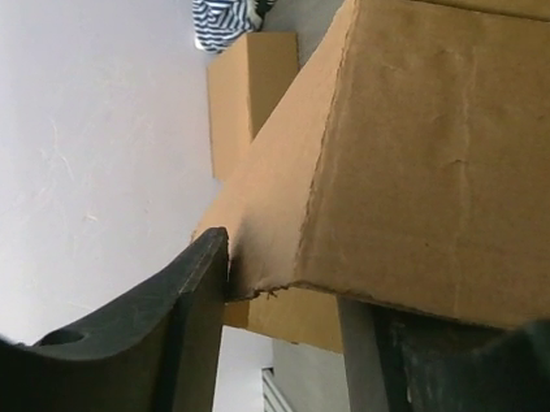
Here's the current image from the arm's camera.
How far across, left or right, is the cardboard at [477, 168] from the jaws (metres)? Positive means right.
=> 0.037
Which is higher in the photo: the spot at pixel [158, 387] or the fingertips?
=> the fingertips
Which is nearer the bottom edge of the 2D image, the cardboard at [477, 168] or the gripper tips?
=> the gripper tips
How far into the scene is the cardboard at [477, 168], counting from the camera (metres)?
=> 0.091
